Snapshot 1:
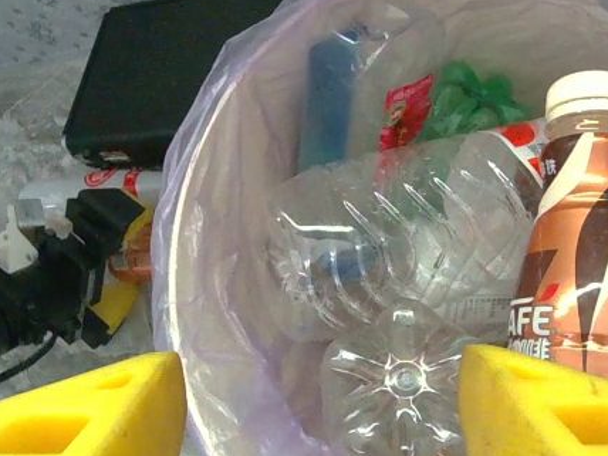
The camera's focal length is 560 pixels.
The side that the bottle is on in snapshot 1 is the right.
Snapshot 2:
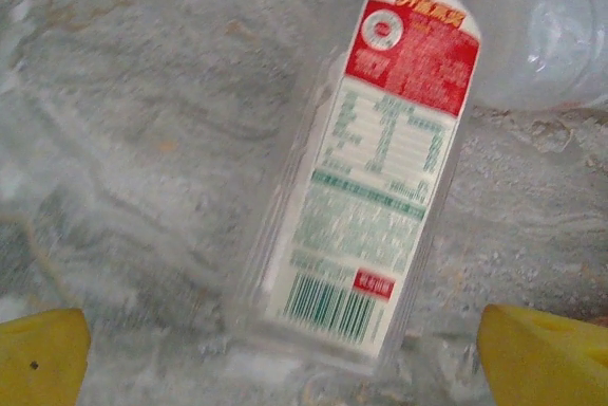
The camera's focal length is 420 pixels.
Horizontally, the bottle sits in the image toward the right.
